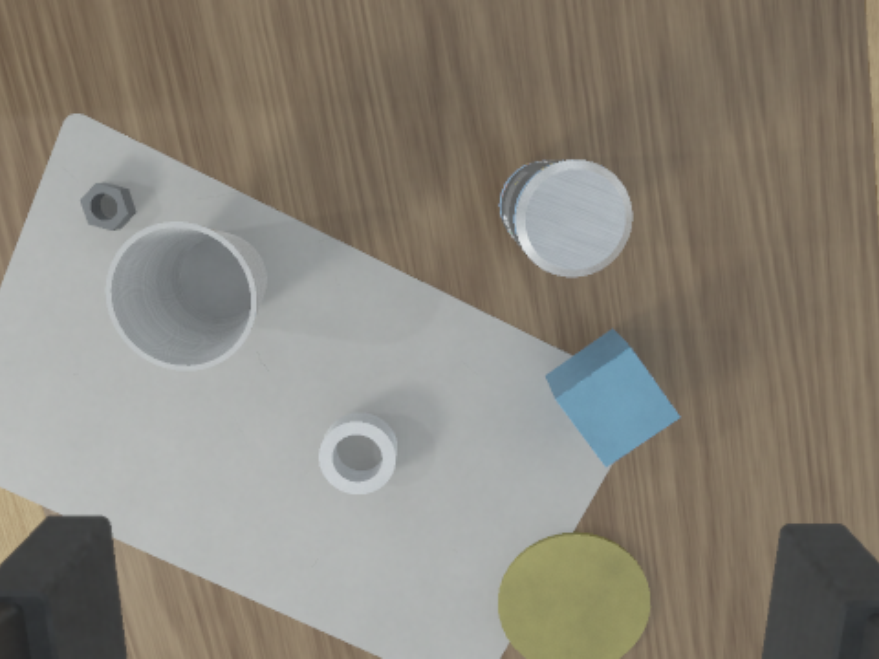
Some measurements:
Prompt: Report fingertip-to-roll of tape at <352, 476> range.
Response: approximately 401mm

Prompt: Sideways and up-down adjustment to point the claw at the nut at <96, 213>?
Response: left: 214mm and up: 5mm

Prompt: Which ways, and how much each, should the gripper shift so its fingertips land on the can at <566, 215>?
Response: right: 53mm, up: 21mm and forward: 253mm

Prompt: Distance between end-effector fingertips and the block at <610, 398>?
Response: approximately 351mm

